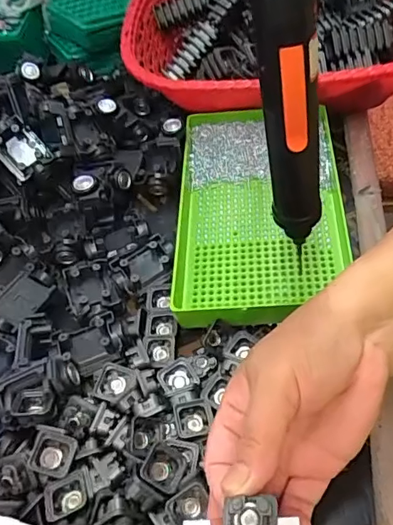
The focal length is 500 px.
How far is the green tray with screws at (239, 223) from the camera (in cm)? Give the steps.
Endpoints: (260, 109), (260, 324)
True span ≈ 20.3 cm
Span in pixels = 324 - 109 = 215 px
Depth = focal length * true span / span in pixels = 500 * 20.3 / 215 = 47.2 cm
